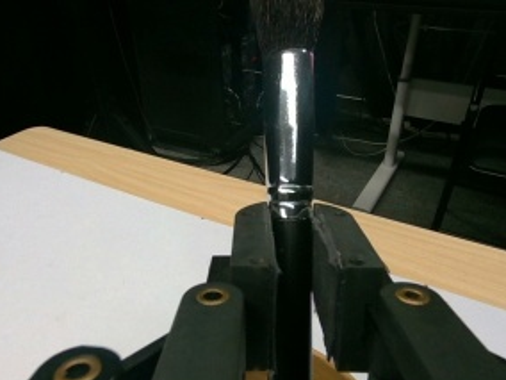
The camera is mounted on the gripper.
**Hey, how wide's the silver ferrule, in millimetres? Roughly is fine.**
~11 millimeters

**Looking at this picture, how long is the silver ferrule, in millimetres? Roughly is fine.**
~37 millimeters

**Please tell me the depth of the silver ferrule as seen from the camera. Use millimetres. Roughly is fine.**
~87 millimeters

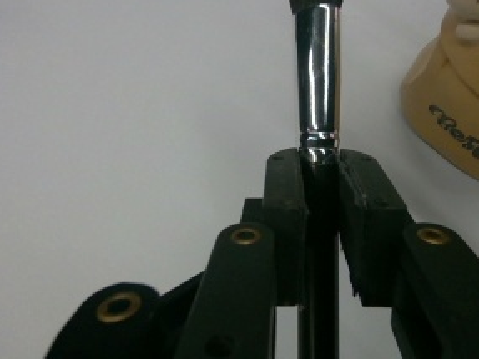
**Please tell me the depth of the silver ferrule as seen from the camera. Use millimetres. Roughly is fine.**
~86 millimeters

